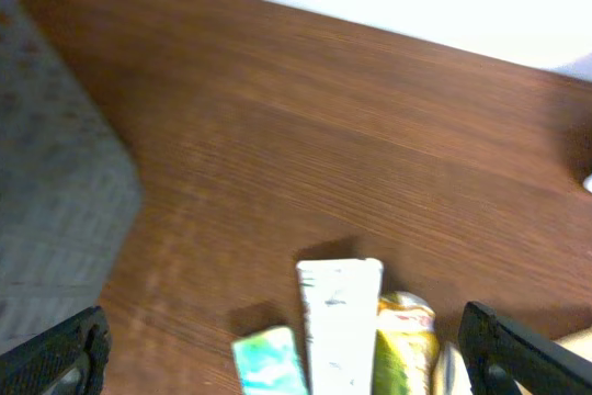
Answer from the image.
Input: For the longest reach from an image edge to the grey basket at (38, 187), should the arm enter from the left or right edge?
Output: Right
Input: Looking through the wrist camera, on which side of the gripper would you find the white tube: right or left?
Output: Right
